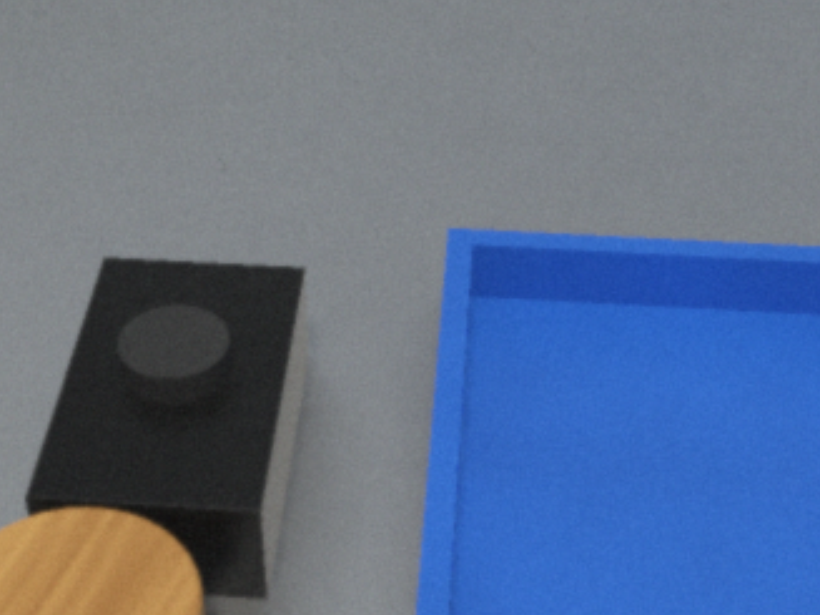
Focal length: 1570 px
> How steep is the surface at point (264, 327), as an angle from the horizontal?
Approximately 0°
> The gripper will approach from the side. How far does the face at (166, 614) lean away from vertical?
Approximately 90°
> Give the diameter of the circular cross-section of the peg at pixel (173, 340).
Approximately 2.6 centimetres
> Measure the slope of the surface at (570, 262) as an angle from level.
Approximately 88°
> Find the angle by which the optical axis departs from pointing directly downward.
Approximately 50°
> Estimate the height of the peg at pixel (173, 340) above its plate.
Approximately 0.8 centimetres
